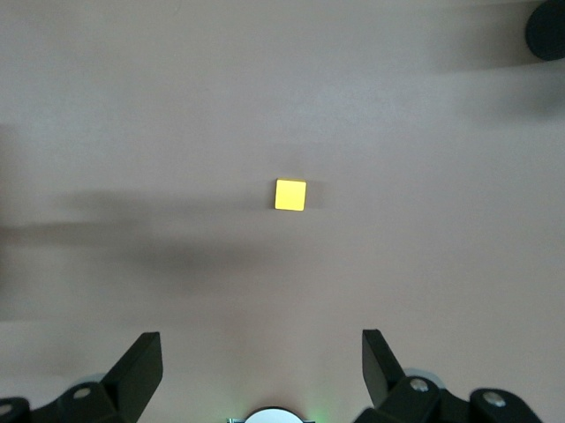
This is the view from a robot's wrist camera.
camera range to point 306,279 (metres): 0.659
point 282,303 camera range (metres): 0.670
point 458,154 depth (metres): 0.606
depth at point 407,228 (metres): 0.634
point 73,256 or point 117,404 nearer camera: point 117,404
